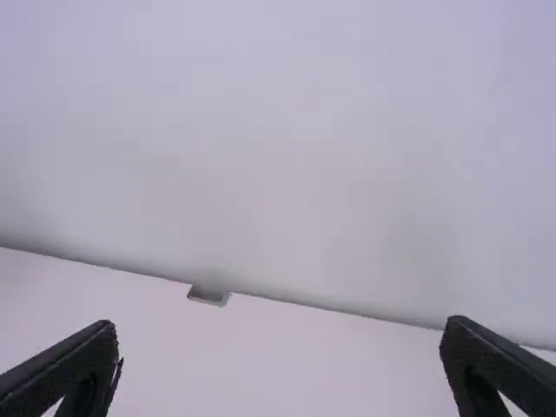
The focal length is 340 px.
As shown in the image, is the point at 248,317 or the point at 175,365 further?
the point at 248,317

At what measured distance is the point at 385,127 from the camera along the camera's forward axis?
0.38 meters

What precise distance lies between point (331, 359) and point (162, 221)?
326 mm

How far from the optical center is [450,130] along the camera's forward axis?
14.48 inches

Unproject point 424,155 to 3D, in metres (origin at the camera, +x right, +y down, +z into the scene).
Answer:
(0.167, -0.065, 0.389)

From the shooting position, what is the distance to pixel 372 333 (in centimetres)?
50.9

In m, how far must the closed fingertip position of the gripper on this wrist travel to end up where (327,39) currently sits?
0.33

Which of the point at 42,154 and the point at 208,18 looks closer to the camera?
the point at 208,18

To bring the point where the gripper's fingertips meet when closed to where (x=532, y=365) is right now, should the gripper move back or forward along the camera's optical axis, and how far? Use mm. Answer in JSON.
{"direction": "back", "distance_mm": 31}

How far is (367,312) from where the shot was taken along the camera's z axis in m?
0.55

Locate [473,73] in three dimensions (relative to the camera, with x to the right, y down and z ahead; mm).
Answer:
(191, -137, 333)

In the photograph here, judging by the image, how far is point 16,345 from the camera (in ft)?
1.53

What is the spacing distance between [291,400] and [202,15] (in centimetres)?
45.9

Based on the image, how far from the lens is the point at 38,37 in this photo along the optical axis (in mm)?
410

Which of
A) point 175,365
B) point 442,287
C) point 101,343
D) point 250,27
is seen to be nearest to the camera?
point 101,343

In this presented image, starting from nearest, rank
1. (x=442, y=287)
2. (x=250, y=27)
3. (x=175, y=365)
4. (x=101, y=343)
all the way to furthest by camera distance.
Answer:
(x=101, y=343) < (x=250, y=27) < (x=175, y=365) < (x=442, y=287)

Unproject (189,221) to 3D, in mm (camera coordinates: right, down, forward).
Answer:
(-137, 14, 524)

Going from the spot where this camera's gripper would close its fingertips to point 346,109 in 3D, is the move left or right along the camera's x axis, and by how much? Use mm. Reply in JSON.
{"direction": "right", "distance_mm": 74}

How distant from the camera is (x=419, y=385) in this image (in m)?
0.45

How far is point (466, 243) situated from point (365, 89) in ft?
0.80

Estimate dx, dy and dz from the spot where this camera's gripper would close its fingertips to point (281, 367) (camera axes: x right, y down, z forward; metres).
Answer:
(0.002, 0.174, 0.364)

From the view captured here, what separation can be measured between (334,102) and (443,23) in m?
0.12

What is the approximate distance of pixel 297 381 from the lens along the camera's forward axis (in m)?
0.44

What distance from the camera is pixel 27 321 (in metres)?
0.50

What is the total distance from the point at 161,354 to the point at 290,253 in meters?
0.23

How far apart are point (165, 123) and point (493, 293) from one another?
0.51 meters
